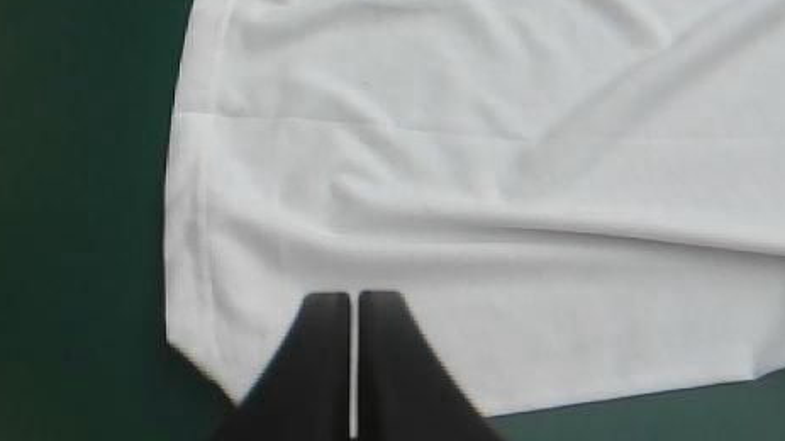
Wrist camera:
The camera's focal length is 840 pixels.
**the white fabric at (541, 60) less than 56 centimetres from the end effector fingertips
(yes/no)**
yes

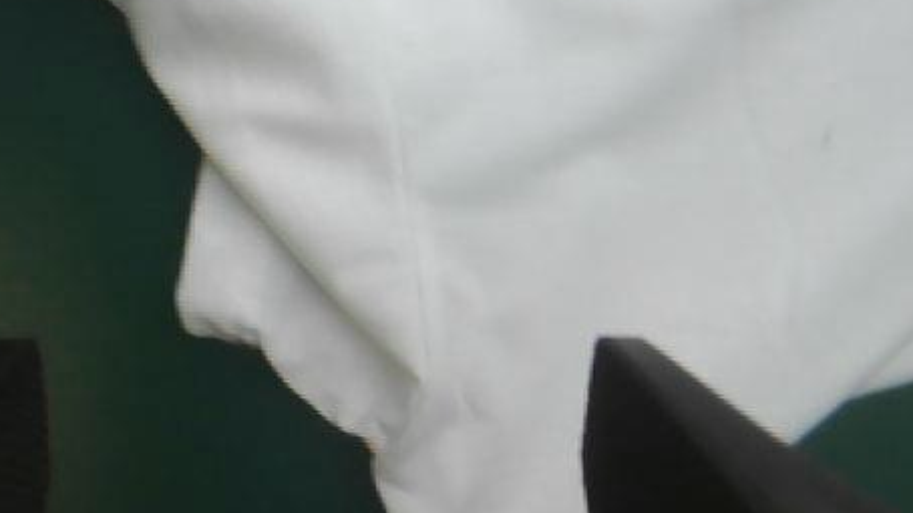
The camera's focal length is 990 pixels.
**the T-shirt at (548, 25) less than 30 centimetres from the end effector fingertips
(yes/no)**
yes

